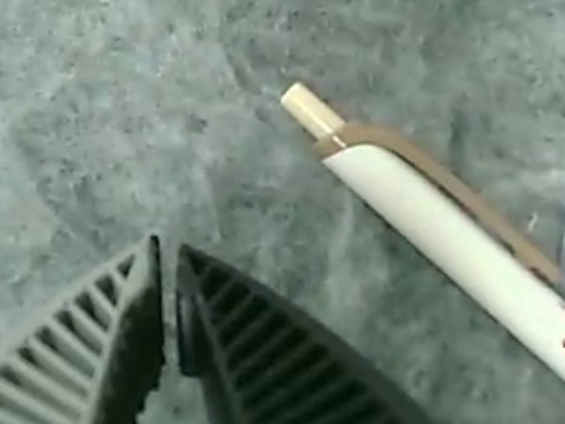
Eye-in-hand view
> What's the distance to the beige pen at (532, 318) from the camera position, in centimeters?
Estimated at 16.0 centimetres.
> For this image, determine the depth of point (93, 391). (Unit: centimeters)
The depth is 9.9 centimetres.
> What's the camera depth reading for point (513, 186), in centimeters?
17.2 centimetres from the camera.
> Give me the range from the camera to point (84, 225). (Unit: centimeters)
15.9 centimetres, roughly.
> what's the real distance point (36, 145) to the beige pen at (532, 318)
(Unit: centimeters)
Looks like 10.0 centimetres.
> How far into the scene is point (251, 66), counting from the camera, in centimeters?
Looks like 16.8 centimetres.
